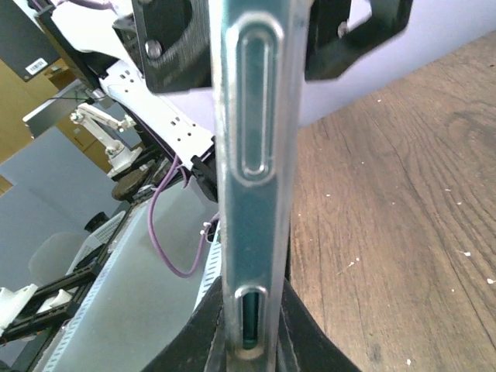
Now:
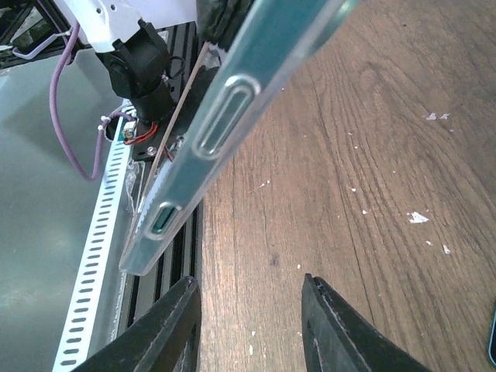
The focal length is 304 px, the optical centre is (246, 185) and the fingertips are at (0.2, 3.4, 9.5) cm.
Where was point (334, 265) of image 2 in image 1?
[460, 360]
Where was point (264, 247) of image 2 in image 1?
[361, 337]
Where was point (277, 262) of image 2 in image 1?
[378, 356]
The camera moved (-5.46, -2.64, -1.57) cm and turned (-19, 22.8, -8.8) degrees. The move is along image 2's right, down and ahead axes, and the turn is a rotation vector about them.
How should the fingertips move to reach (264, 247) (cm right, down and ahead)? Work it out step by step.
In image 1: (361, 337)
Lens distortion: small
Without the rotation = (361, 337) rotated by (19, -22.8, 8.8) degrees = (216, 225)
Shift in x = 216 - 264 = -48 px
Pixels from centre = 216 - 246 = -30 px
Depth = (focal length * move right - pixels from centre * move ahead) / shift = (304 * (-5.46) - (-30) * (-1.57)) / (-48) = (-1659.84 - 47.1) / (-48) = -1706.94 / (-48) = 35.6 cm
Right of the camera = (x - centre x) * depth / focal length = (264 - 246) * 35.6 / 304 = 2.1 cm
Down from the camera = (y - centre y) * depth / focal length = (247 - 185) * 35.6 / 304 = 7.3 cm
Offset = (right, down, depth) - fingertips = (2.1, 7.3, 35.6) - (0.2, 3.4, 9.5) = (1.9, 3.9, 26.1) cm
Between the fingers? no
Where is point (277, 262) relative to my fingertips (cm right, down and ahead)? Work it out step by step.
In image 1: (378, 356)
Lens distortion: small
Without the rotation = (378, 356) rotated by (19, -22.8, 8.8) degrees = (227, 239)
Shift in x = 227 - 277 = -50 px
Pixels from centre = 227 - 246 = -19 px
Depth = (focal length * move right - pixels from centre * move ahead) / shift = (304 * (-5.46) - (-19) * (-1.57)) / (-50) = (-1659.84 - 29.83) / (-50) = -1689.67 / (-50) = 33.8 cm
Right of the camera = (x - centre x) * depth / focal length = (277 - 246) * 33.8 / 304 = 3.4 cm
Down from the camera = (y - centre y) * depth / focal length = (262 - 185) * 33.8 / 304 = 8.6 cm
Offset = (right, down, depth) - fingertips = (3.4, 8.6, 33.8) - (0.2, 3.4, 9.5) = (3.2, 5.2, 24.3) cm
Between the fingers? no
